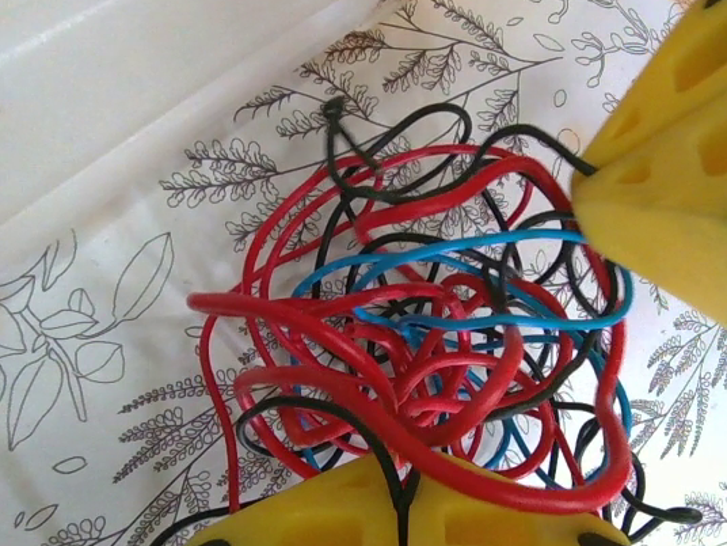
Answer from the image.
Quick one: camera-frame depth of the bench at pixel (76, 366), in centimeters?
~11 cm
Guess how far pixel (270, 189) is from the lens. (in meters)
~0.12 m
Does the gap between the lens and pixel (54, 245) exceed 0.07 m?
yep
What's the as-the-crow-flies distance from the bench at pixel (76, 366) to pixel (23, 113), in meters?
~0.05 m
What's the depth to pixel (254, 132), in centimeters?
~12 cm
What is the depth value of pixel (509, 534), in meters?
~0.07 m
